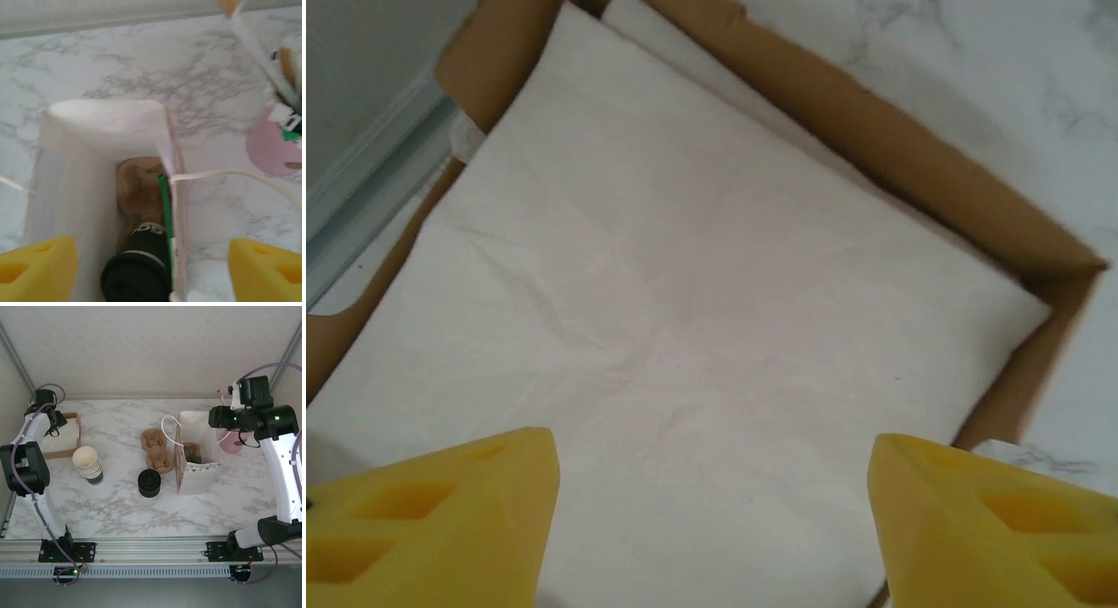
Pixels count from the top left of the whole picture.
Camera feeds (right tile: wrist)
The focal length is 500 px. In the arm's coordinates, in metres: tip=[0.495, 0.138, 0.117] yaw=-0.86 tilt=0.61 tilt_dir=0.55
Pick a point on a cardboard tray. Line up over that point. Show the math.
Cardboard tray: at (915, 152)
Going straight down, the gripper lands at: (691, 407)
Offset right in the image ≈ 0.072 m
Offset up in the image ≈ 0.086 m
Image right, in the arm's axes = (cos(yaw), sin(yaw)) = (cos(-0.86), sin(-0.86)) = (0.652, -0.758)
Image up, in the arm's axes = (-sin(yaw), cos(yaw)) = (0.758, 0.652)
Move = offset right × image right + offset up × image up = 0.072 × (0.652, -0.758) + 0.086 × (0.758, 0.652) = (0.112, 0.001) m
Goal = tip + move = (0.495, 0.138) + (0.112, 0.001) = (0.607, 0.139) m
Distance to move = √(0.112² + 0.001²) = 0.112 m
Lined up before the move (within 0.02 m)? 0.112 ≥ 0.02, so no
